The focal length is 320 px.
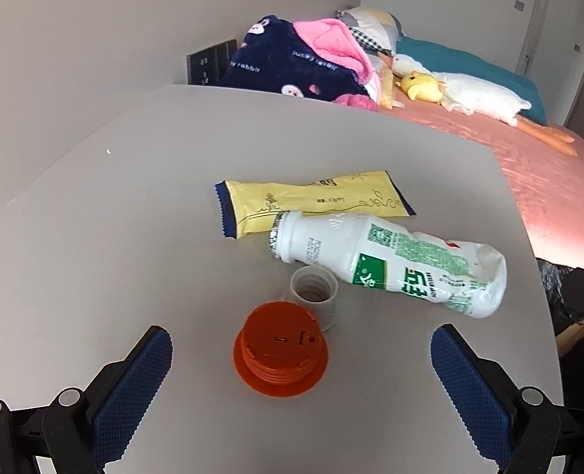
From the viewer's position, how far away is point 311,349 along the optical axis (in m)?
0.128

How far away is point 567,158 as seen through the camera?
1133mm

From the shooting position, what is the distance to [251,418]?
13.3 centimetres

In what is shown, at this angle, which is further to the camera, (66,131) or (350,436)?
(66,131)

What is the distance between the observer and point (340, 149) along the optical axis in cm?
31.1

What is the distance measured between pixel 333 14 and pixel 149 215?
167.8 centimetres

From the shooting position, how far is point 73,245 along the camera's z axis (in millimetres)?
201

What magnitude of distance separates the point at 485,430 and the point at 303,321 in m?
0.090

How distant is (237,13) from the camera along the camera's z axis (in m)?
0.548

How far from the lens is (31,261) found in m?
0.185

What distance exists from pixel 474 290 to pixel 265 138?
24.8cm

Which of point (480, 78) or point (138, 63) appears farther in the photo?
point (480, 78)

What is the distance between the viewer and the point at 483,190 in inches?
11.28

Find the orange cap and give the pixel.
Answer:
(280, 355)

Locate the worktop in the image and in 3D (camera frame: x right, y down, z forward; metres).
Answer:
[45, 239], at (-0.201, 0.000, 0.202)

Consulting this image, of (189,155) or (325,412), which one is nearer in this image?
(325,412)

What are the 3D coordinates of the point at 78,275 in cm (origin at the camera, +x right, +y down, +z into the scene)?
(-14.7, 2.5, 18.3)

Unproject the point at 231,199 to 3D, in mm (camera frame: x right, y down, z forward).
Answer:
(-41, -26, 211)

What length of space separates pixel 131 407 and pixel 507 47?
3.301 meters
